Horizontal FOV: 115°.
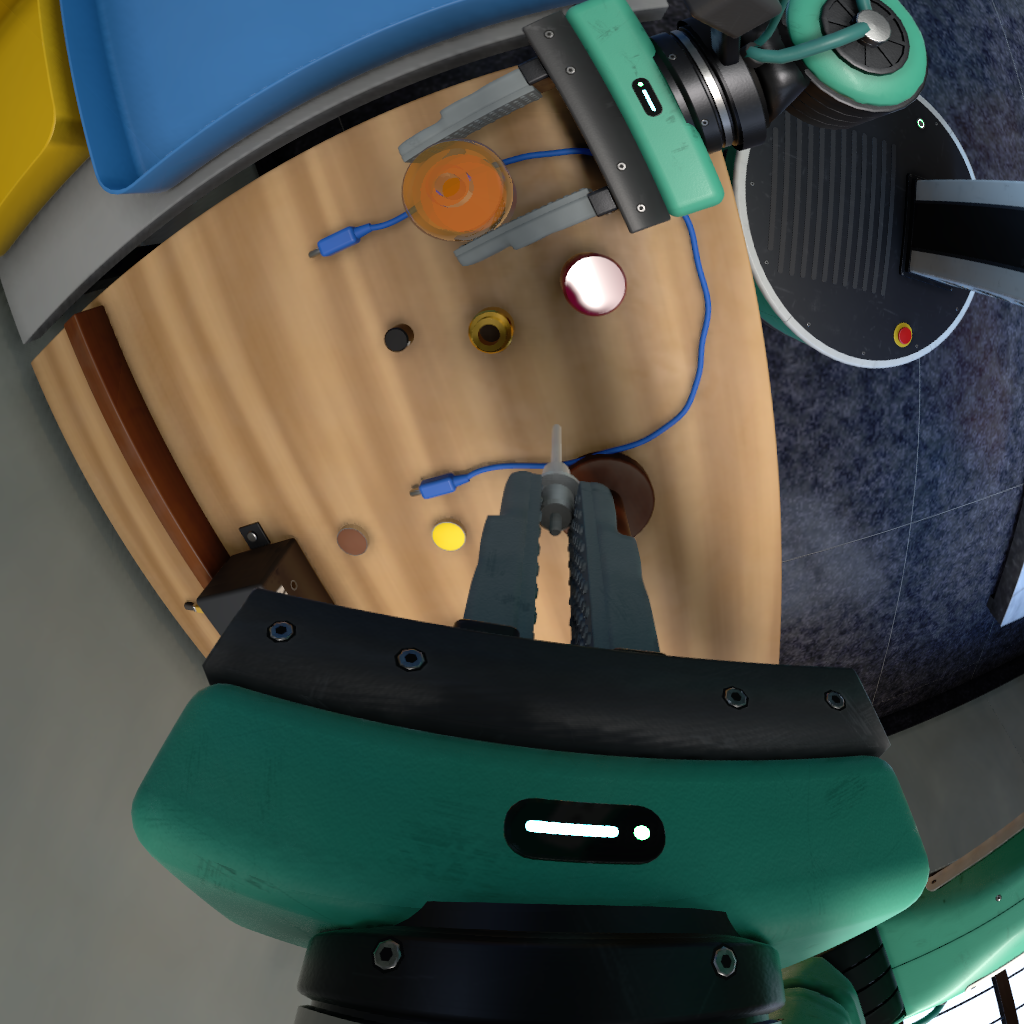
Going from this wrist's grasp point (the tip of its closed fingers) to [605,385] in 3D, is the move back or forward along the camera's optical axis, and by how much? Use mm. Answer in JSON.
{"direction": "forward", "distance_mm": 154}

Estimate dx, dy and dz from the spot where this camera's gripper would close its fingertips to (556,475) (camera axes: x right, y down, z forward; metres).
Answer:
(0.000, -0.009, -0.002)

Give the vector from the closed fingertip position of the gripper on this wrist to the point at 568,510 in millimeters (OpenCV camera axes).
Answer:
(3, 2, -9)

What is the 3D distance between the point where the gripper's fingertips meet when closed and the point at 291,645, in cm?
10.8

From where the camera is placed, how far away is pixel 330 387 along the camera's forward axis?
0.330 m

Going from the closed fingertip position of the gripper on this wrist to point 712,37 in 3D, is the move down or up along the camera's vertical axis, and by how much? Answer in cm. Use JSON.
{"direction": "up", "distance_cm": 17.5}

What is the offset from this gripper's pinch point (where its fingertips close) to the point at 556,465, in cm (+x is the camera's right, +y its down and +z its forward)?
(0.2, -1.4, 1.4)

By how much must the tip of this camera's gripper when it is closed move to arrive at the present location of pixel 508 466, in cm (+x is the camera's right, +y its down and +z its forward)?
(-1.6, -2.8, 18.1)

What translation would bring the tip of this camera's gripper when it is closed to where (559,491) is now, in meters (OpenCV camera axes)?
(0.001, -0.004, -0.005)

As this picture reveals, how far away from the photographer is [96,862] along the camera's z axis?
0.907 ft

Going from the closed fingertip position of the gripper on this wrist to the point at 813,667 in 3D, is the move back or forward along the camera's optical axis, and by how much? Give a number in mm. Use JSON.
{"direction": "back", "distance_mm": 86}

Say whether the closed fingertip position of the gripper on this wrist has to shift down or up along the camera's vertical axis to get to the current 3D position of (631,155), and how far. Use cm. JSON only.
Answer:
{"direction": "up", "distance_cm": 14.9}

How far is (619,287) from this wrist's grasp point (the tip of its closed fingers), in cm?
14.3

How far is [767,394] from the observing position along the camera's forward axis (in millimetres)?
310

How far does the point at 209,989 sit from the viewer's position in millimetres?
305

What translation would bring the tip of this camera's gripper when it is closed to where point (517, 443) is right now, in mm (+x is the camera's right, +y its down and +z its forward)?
(-10, -44, 179)

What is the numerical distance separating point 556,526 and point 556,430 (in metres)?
0.078

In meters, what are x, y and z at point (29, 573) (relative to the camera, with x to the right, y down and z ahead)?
(-0.441, 0.056, 0.315)
